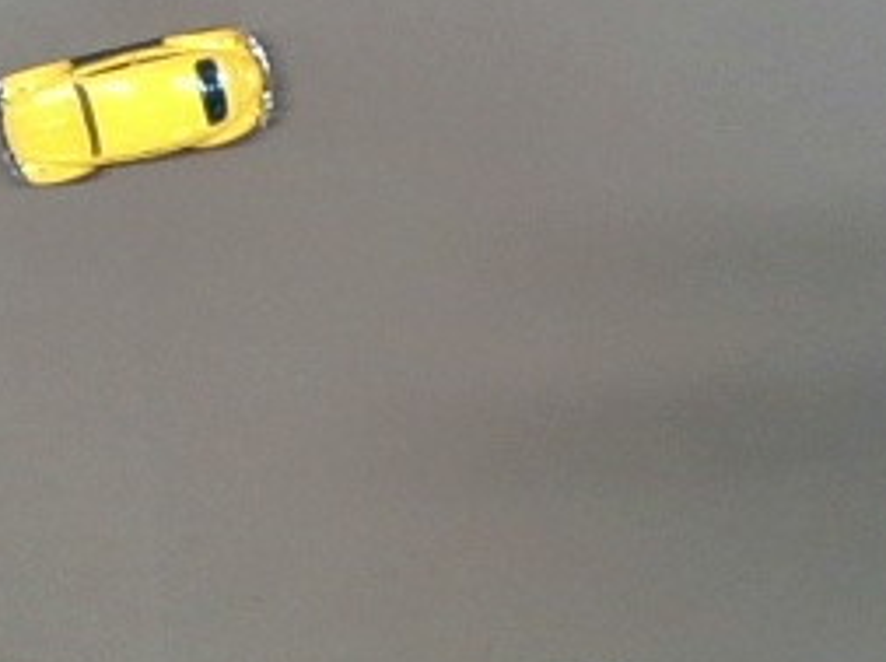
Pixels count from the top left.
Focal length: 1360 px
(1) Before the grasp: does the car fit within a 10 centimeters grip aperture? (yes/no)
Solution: yes
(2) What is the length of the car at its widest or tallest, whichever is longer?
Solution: 11.0 centimeters
